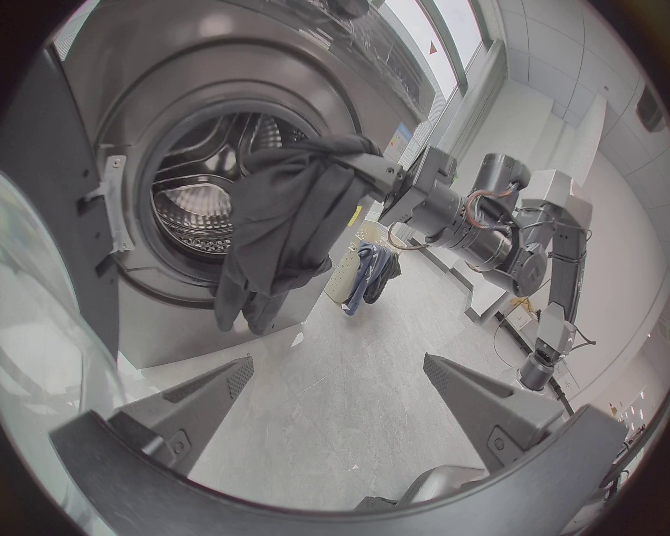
- What's the camera's distance to point (295,170)?
- Approximately 15.0 cm
- What's the camera's distance to point (357,389)?
- Approximately 57.6 cm
- What's the camera's distance to point (351,202)?
- Approximately 16.7 cm
- What's the camera's distance to point (420,120)?
- Approximately 30.3 cm
- What's the camera's distance to point (190,144)?
- Approximately 30.9 cm
- What's the camera's distance to point (292,297)?
- Approximately 51.1 cm
- how far away is point (190,144) from point (351,202)
- Approximately 45.6 cm
